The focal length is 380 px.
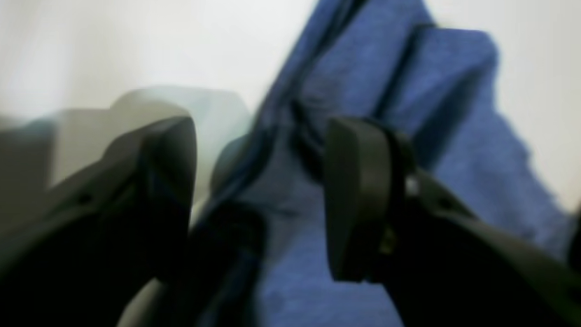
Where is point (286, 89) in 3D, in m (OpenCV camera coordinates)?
(-0.002, -0.024, 0.127)

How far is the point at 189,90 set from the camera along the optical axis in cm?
11.7

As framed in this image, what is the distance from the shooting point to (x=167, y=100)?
11.5 centimetres

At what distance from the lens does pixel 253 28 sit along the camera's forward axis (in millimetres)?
123

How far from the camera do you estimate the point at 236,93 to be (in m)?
0.128

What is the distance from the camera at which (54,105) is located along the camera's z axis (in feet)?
0.319

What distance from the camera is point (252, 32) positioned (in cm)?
12.3

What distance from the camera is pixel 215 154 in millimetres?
128

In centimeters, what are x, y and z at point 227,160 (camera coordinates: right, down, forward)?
(-2.1, -0.1, 12.6)

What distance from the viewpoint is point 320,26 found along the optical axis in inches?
5.13

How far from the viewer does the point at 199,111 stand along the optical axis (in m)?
0.122
